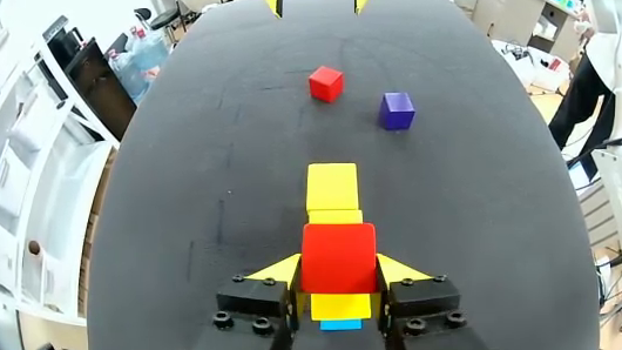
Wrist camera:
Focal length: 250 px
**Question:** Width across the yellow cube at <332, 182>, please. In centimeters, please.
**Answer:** Best guess: 2.9 centimeters.

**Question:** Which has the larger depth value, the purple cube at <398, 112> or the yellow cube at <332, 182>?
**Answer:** The purple cube.

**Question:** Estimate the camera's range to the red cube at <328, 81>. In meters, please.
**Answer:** 0.285 meters.

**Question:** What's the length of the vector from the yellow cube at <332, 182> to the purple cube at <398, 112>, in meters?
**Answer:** 0.148 meters or so.

